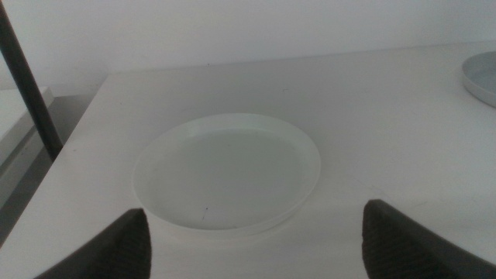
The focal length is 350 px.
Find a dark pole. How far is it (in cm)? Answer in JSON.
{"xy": [30, 80], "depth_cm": 38.6}
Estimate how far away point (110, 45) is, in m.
0.595
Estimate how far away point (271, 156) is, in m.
0.384
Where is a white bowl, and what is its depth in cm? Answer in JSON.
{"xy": [226, 170], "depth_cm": 36.8}
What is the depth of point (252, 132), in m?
0.422
